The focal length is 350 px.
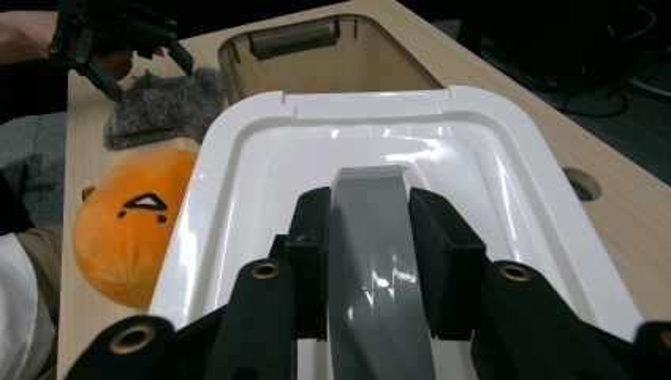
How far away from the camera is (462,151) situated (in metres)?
0.175

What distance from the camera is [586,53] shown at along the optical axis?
4.792ft

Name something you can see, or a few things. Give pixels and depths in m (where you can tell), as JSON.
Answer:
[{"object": "orange plush toy", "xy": [135, 222], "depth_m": 0.231}, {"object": "clear brownish container", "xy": [325, 56]}, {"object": "white rectangular lid", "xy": [252, 167], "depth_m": 0.170}, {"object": "grey fuzzy cloth", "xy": [162, 106], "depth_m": 0.424}]

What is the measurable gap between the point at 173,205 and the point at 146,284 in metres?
0.056

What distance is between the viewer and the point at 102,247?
0.755 ft

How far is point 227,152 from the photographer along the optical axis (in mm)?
165

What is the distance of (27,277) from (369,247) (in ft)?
1.604

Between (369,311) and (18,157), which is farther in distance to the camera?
(18,157)

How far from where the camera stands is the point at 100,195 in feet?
0.842

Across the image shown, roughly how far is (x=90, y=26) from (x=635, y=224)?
0.602m

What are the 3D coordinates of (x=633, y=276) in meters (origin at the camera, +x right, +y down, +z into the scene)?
(0.268, 0.077, 0.306)

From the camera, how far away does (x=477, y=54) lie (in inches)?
65.12

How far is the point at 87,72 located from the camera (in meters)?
0.352

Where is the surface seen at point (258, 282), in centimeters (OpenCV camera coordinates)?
(-1.4, 1.7, 6.5)

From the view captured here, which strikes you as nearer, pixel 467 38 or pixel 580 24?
pixel 580 24

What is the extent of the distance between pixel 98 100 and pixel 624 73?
2.021 m

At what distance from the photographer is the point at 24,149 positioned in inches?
55.02

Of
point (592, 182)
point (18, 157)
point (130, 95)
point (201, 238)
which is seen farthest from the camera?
point (18, 157)
